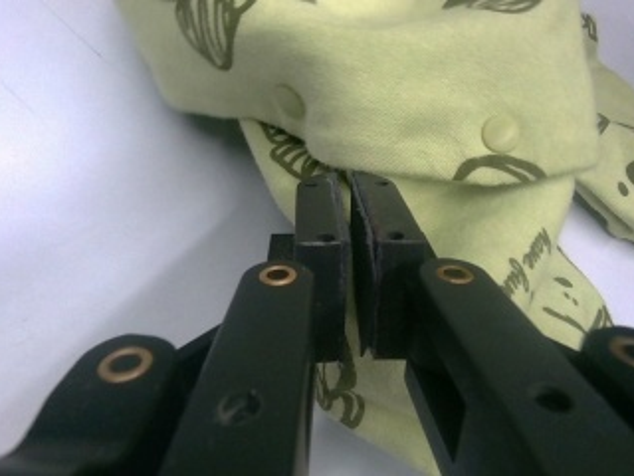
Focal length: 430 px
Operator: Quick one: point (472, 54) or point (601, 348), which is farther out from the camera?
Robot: Point (472, 54)
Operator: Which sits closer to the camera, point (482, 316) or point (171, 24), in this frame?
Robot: Point (482, 316)
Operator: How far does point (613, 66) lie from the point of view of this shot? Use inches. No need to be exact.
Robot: 9 inches
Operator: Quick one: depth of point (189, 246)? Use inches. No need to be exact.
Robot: 5 inches
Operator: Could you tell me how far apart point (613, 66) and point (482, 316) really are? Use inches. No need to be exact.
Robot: 9 inches
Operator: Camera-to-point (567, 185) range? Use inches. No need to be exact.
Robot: 5 inches
